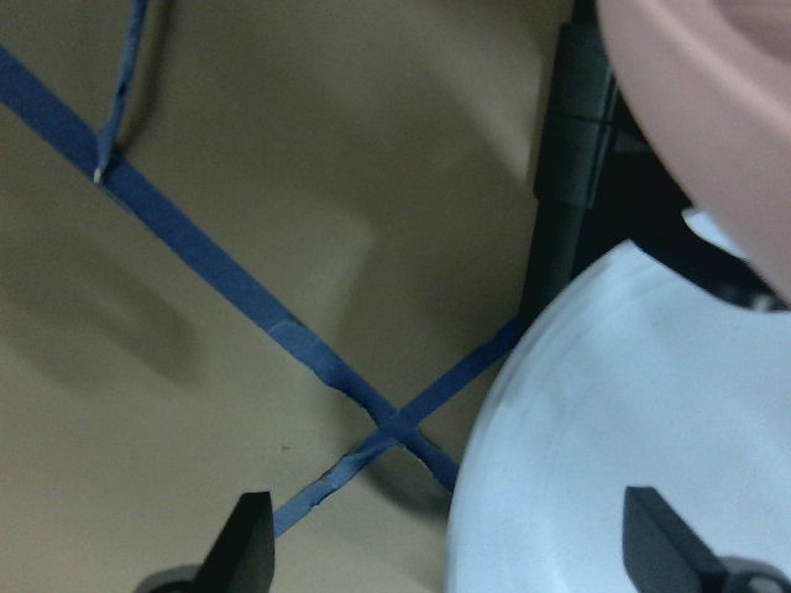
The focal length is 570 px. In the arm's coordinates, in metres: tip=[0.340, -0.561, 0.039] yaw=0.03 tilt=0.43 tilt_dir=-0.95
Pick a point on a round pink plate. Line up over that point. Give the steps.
Round pink plate: pixel (705, 88)
Spot straight below the gripper: (406, 418)
Error right in the picture: about 0.016 m
Error up in the picture: about 0.115 m
Picture right, in the arm's axes = (cos(yaw), sin(yaw)) = (cos(0.03), sin(0.03)) = (1.000, 0.030)
Picture up, in the arm's axes = (-sin(yaw), cos(yaw)) = (-0.030, 1.000)
Move = error right * picture right + error up * picture up = 0.016 * (1.000, 0.030) + 0.115 * (-0.030, 1.000) = (0.013, 0.115) m
Target = tip + move = (0.340, -0.561) + (0.013, 0.115) = (0.353, -0.446) m
Distance to move = sqrt(0.013^2 + 0.115^2) = 0.116 m
Already lined up (within 0.02 m)? 0.116 >= 0.02, so no
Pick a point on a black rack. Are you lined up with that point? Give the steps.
Black rack: pixel (569, 184)
Spot straight below the gripper: (406, 418)
Error right in the picture: about 0.043 m
Error up in the picture: about 0.081 m
Picture right, in the arm's axes = (cos(yaw), sin(yaw)) = (cos(0.03), sin(0.03)) = (1.000, 0.030)
Picture up, in the arm's axes = (-sin(yaw), cos(yaw)) = (-0.030, 1.000)
Move = error right * picture right + error up * picture up = 0.043 * (1.000, 0.030) + 0.081 * (-0.030, 1.000) = (0.041, 0.082) m
Target = tip + move = (0.340, -0.561) + (0.041, 0.082) = (0.381, -0.479) m
Distance to move = sqrt(0.041^2 + 0.082^2) = 0.092 m
Lined up (within 0.02 m)? 0.092 >= 0.02, so no
